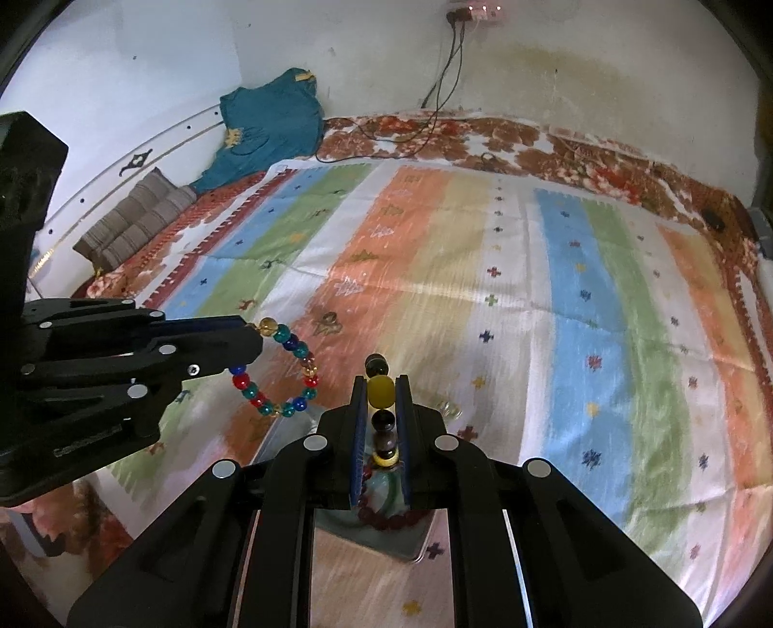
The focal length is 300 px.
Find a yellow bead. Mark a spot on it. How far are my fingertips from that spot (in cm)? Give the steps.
Where the fingertips would meet: at (388, 398), depth ≈ 12.9 cm
Yellow bead: at (379, 387), depth ≈ 11.7 cm
Forward = object depth - fingertip depth = 11.7 - 12.9 = -1.2 cm
Right of the fingertips ≈ -0.3 cm
Down from the fingertips ≈ -0.8 cm
Total distance = √(forward² + right² + down²) = √((-1.2)² + (-0.3)² + (-0.8)²) = 1.5 cm
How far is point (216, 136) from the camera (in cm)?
86.9
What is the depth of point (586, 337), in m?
0.304
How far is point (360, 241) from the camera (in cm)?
46.7
